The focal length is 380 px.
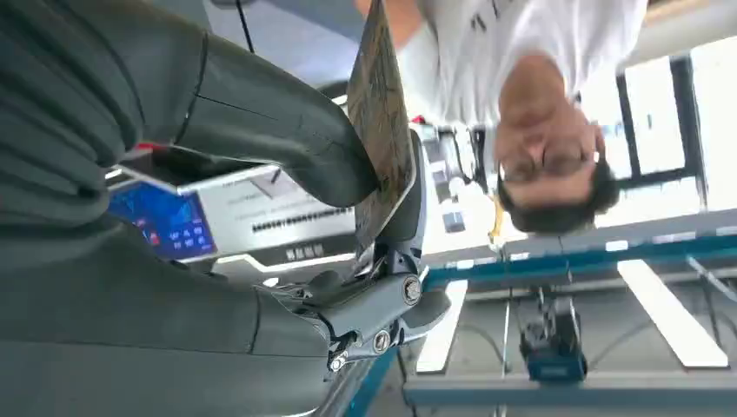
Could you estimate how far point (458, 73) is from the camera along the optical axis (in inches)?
26.83

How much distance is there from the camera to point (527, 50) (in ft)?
2.048
